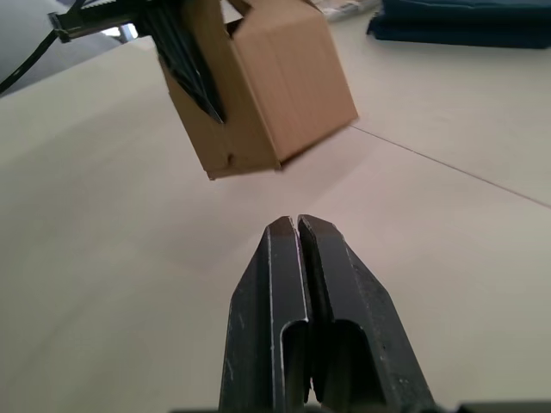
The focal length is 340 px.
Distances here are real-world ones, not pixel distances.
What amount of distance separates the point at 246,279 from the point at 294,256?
1.1cm

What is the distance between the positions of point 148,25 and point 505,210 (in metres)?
0.262

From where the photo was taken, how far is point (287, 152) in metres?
0.180

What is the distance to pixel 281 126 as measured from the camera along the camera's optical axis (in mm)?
177

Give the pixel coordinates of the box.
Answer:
[275, 95]

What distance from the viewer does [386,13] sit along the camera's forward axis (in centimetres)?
44.4

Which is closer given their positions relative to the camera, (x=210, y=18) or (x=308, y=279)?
(x=308, y=279)

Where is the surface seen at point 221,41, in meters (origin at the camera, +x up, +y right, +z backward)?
(0.079, -0.026, -0.165)

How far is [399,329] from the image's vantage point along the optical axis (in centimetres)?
6.1

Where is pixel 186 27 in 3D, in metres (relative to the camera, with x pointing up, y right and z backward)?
(0.093, -0.047, -0.178)

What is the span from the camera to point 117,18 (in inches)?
7.29

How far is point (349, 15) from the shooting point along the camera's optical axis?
538 millimetres

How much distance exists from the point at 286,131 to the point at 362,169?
5.55 inches

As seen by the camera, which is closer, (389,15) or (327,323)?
(327,323)

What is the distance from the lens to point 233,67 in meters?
0.166

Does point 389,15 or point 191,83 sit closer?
point 191,83

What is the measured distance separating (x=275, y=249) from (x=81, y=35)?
0.181 m

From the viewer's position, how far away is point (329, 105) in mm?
197
